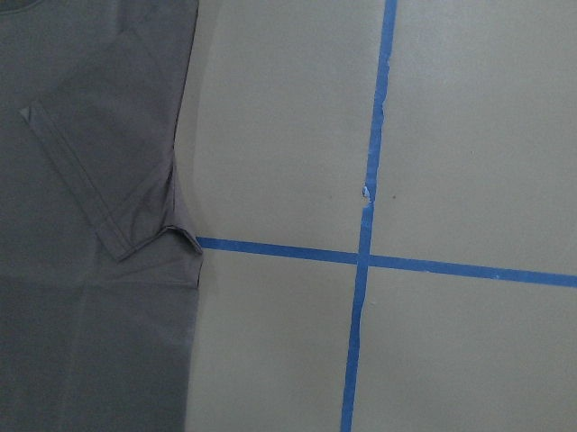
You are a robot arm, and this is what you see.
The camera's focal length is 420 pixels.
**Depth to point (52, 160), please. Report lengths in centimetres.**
40 cm

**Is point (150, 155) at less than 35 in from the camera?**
yes

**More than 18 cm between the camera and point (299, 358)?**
yes

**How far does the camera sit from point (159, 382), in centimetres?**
38 cm

